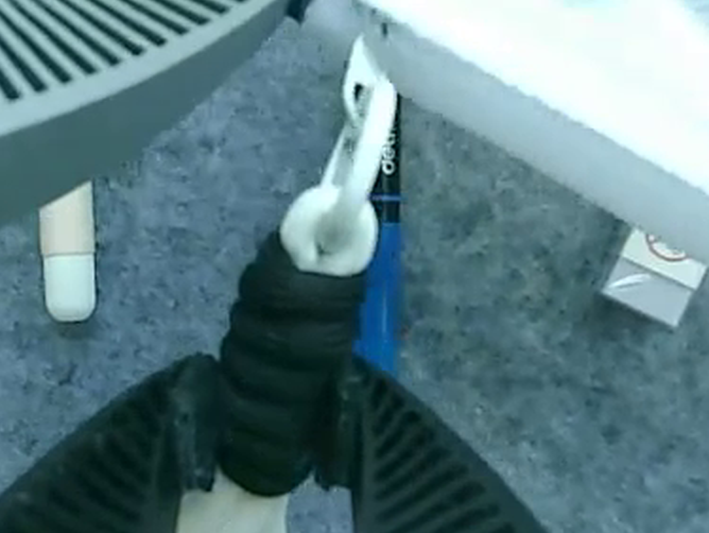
1. Which one is closer to the lens, the surface at column 394, row 475 or the surface at column 61, row 231, in this image? Tell me briefly.
Looks like the surface at column 394, row 475.
2. Given 8cm, is the surface at column 399, row 248 nearer the camera than that? Write 1 for yes and 0 for no.
0
3. please estimate depth for the surface at column 220, row 231
Measure in cm. Tell me briefly.
Roughly 19.4cm.
